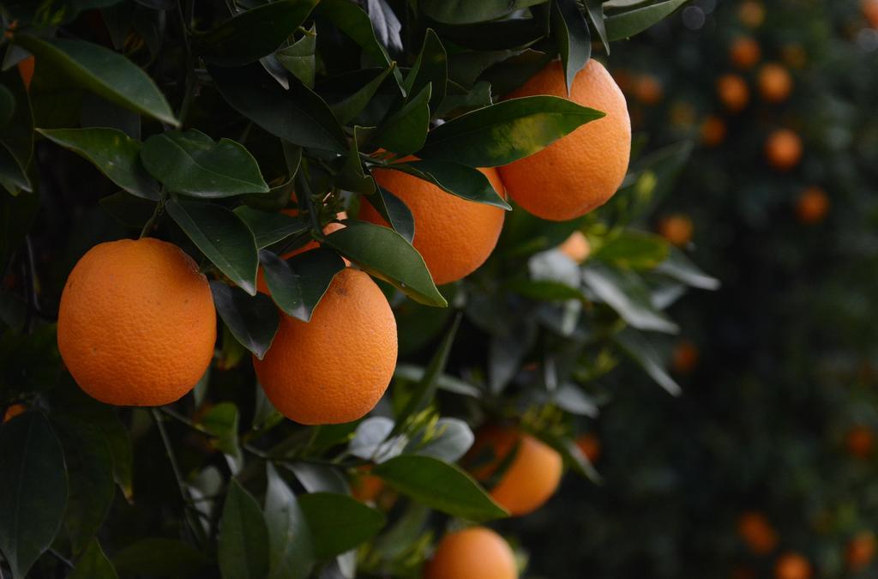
What's the grasp width for the orange fruit near (137,323), in centimeters? Answer in JSON.
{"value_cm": 7.6}

How far off is the green leaf near (506,131) from the orange fruit near (137,323), in centimeters? Answer in JSON.
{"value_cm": 20.2}

Length of the green leaf near (506,131) (longest side), in centimeters? Answer in JSON.
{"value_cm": 9.3}

